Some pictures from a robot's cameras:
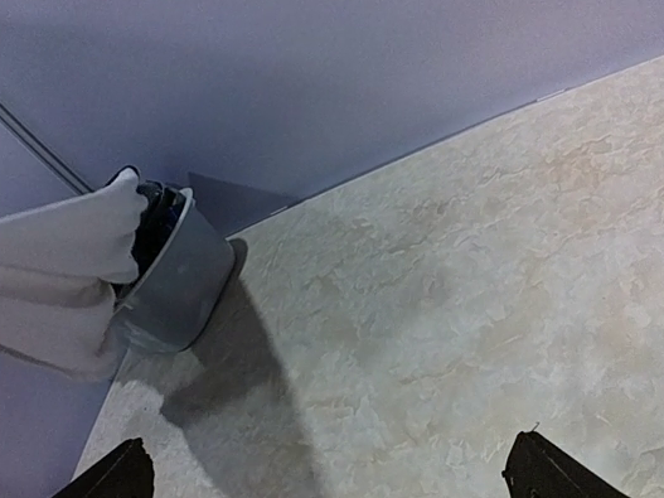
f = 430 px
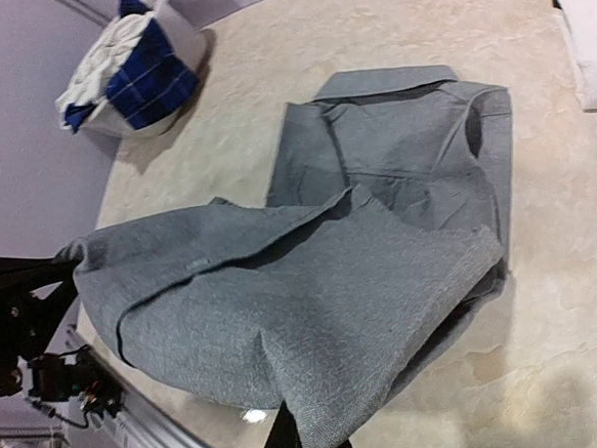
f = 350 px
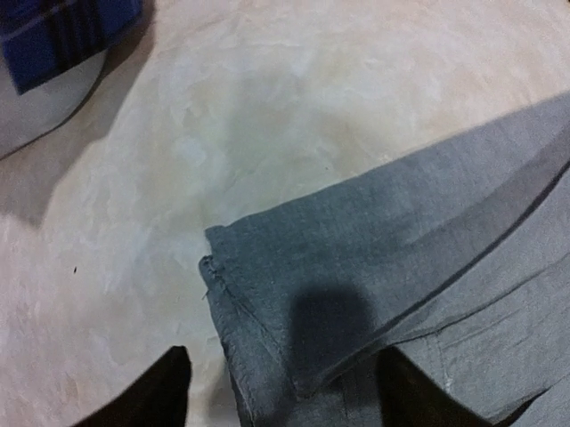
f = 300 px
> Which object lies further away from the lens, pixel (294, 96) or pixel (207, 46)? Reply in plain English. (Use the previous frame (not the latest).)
Of pixel (294, 96) and pixel (207, 46), the camera is farther from pixel (207, 46).
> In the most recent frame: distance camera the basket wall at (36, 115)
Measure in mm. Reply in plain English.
Judging by eye, the basket wall at (36, 115) is 165 millimeters from the camera.
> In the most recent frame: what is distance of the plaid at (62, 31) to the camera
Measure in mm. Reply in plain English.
The estimated depth of the plaid at (62, 31) from the camera is 120 millimeters.
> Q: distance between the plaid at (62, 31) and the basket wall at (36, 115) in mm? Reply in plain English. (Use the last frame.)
The straight-line distance between the plaid at (62, 31) and the basket wall at (36, 115) is 79 millimeters.
